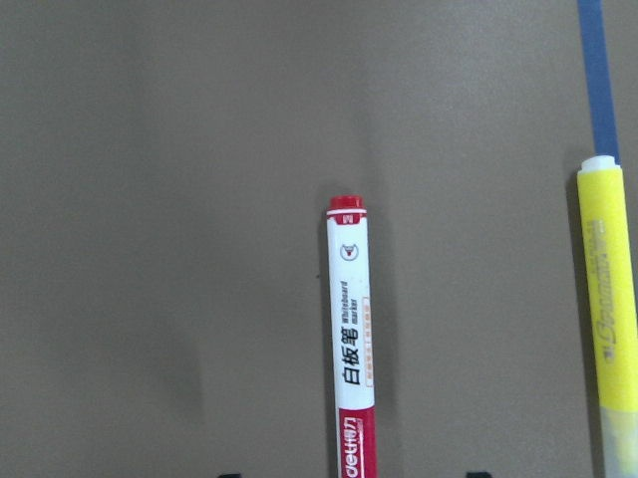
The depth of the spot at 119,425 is 18.4 cm.
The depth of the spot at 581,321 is 18.7 cm.
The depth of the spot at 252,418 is 18.5 cm.
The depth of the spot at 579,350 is 18.6 cm.
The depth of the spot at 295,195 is 18.9 cm.
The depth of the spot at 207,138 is 18.9 cm.
